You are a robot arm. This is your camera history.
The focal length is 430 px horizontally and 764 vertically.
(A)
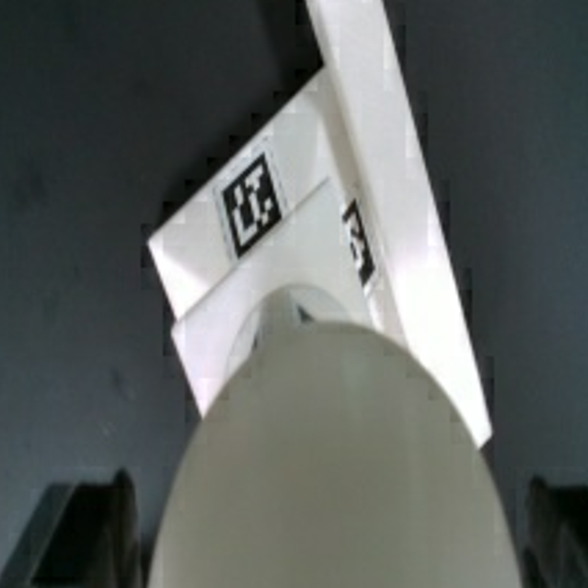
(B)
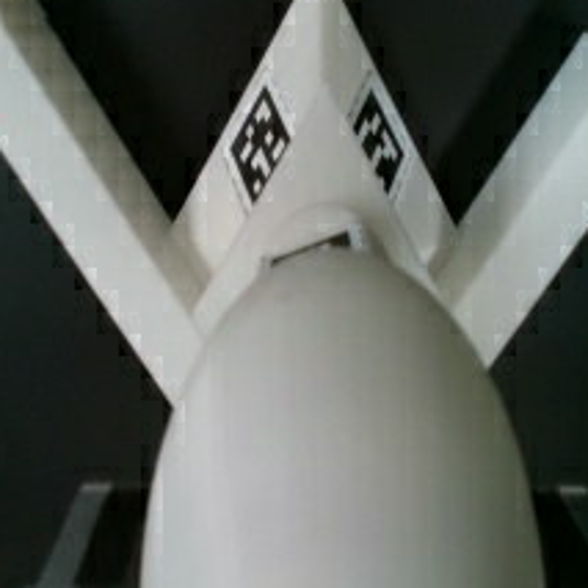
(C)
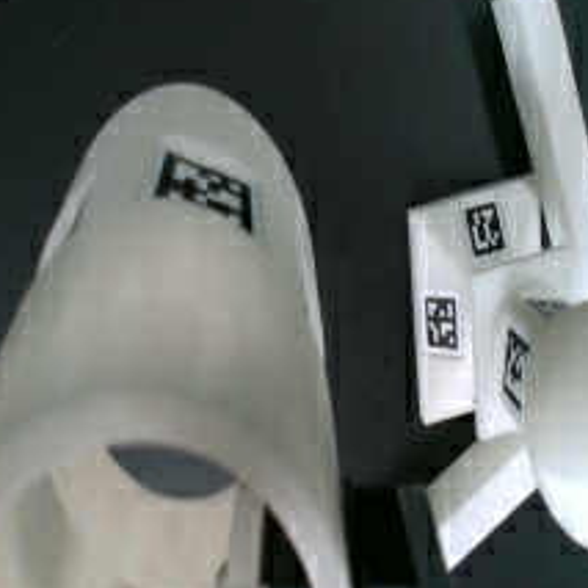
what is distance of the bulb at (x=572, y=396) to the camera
Close to 18.5cm.
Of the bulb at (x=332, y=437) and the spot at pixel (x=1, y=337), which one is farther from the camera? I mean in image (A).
The spot at pixel (x=1, y=337) is further away.
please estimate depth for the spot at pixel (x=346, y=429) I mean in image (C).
It's 31.4cm away.
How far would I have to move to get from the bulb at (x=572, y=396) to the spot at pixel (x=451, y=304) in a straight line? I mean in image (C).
Best guess: 10.6cm.
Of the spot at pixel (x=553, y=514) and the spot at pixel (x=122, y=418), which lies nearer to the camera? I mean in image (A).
The spot at pixel (x=553, y=514) is closer to the camera.
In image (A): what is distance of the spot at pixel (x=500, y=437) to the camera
That's 21.7cm.
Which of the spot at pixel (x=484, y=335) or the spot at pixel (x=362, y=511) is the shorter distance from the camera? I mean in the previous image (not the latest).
The spot at pixel (x=362, y=511) is closer.
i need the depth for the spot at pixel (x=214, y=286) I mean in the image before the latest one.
Around 13.0cm.
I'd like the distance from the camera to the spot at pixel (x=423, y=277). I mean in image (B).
The camera is 12.9cm from the spot at pixel (x=423, y=277).
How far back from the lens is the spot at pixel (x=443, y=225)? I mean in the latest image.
I'd estimate 28.4cm.
